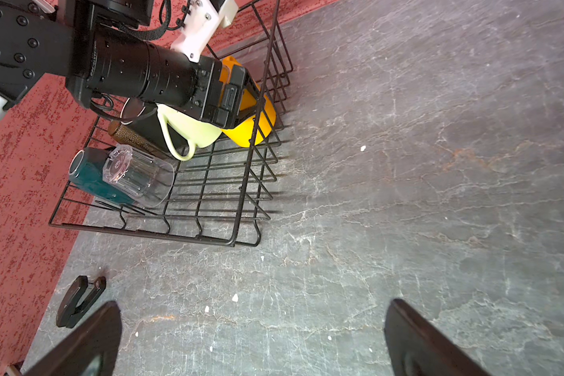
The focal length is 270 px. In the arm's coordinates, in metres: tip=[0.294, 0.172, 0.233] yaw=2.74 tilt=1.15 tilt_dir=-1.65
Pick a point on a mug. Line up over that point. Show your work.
Mug: at (201, 133)
Where the gripper would land: (391, 341)
Offset right in the picture: about -0.207 m
Offset up in the picture: about 0.274 m
Picture right, in the arm's axes = (cos(yaw), sin(yaw)) = (cos(2.74), sin(2.74)) = (-0.920, 0.391)
Picture up, in the arm's axes = (-sin(yaw), cos(yaw)) = (-0.391, -0.920)
Move = offset right * picture right + offset up * picture up = -0.207 * (-0.920, 0.391) + 0.274 * (-0.391, -0.920) = (0.083, -0.333) m
Goal = tip + move = (0.294, 0.172) + (0.083, -0.333) = (0.377, -0.161) m
Distance to move = sqrt(0.083^2 + (-0.333)^2) = 0.343 m
Already lined up (within 0.02 m)? 0.343 >= 0.02, so no
